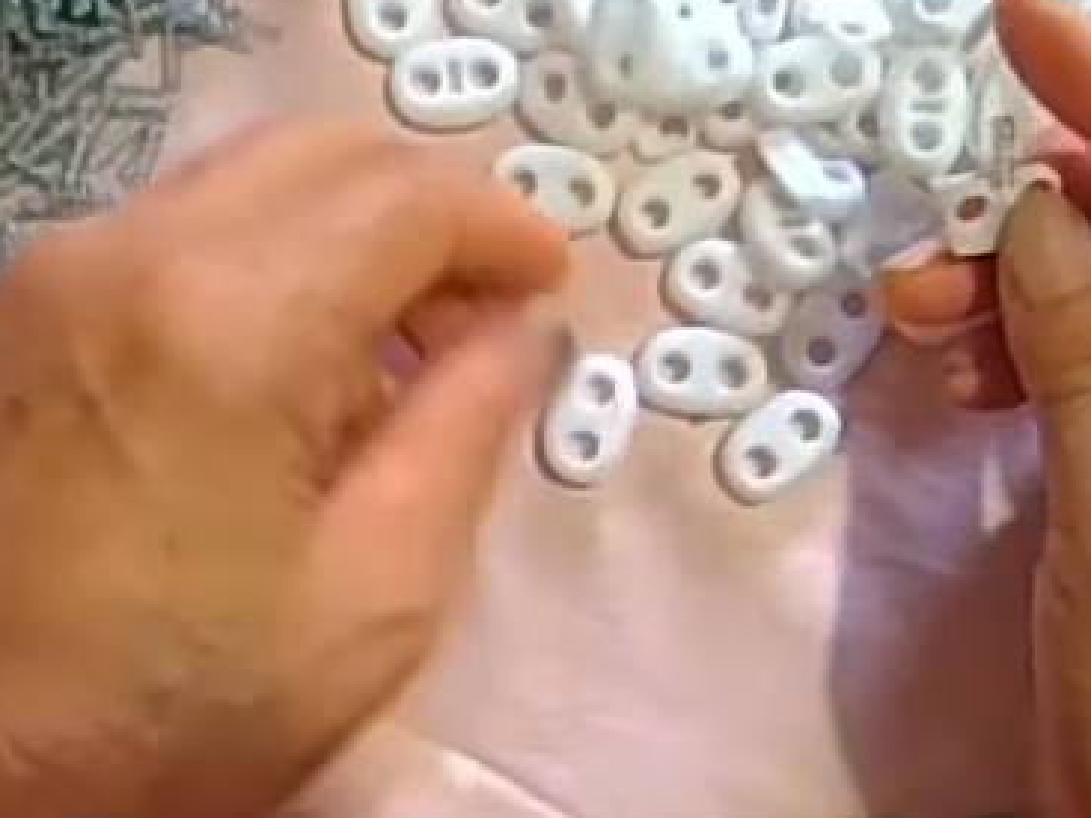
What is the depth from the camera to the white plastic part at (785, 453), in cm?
32.0
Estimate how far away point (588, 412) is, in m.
0.316
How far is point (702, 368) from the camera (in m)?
0.315
